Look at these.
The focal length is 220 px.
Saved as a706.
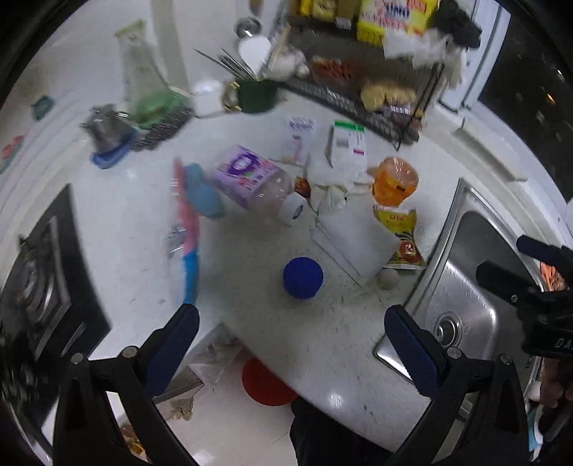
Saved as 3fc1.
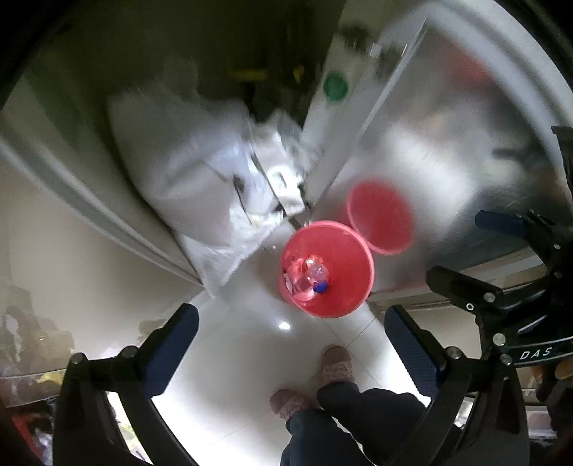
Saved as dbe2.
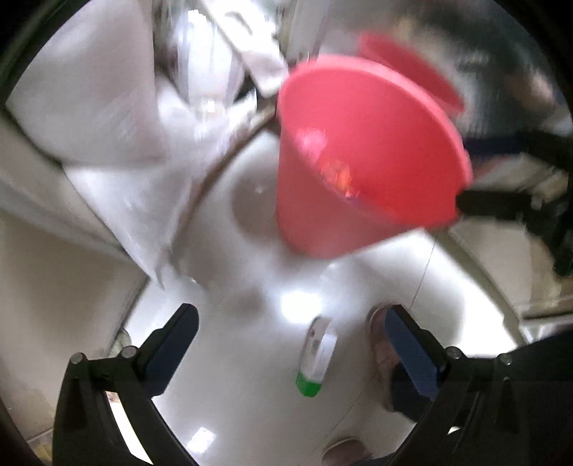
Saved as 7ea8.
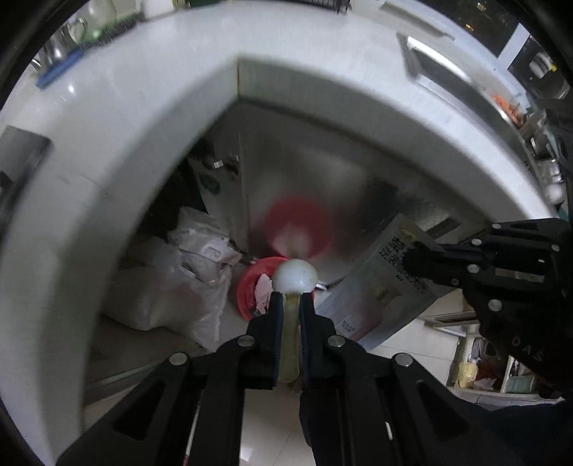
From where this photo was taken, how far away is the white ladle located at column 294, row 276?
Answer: about 119 millimeters
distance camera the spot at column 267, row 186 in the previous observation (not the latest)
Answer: about 294 millimeters
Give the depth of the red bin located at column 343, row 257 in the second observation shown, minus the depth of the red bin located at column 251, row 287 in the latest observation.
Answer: -173 millimeters
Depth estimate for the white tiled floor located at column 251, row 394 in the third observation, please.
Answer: about 225 millimeters
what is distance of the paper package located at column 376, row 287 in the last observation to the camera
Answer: about 127 millimeters
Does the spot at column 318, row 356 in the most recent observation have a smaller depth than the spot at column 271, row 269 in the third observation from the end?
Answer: yes
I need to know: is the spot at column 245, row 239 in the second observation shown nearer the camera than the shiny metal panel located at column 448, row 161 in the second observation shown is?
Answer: no
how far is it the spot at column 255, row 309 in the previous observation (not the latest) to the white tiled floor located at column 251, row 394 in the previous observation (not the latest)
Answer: about 115 millimeters
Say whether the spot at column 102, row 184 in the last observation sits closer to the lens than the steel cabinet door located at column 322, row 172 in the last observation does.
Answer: yes
